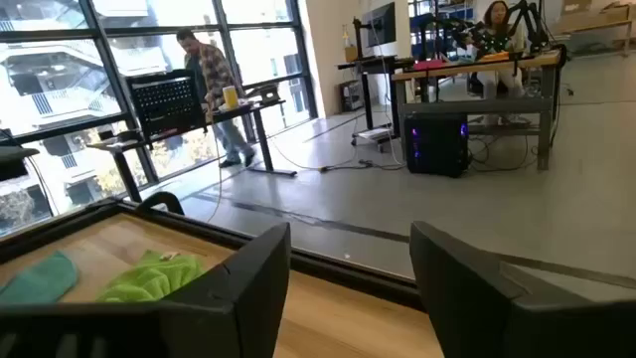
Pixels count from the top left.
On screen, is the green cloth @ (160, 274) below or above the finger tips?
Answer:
below
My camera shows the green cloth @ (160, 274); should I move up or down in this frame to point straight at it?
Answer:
down
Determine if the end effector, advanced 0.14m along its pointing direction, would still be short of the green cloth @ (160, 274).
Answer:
yes
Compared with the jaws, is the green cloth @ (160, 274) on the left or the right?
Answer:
left
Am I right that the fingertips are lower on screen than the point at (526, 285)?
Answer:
no
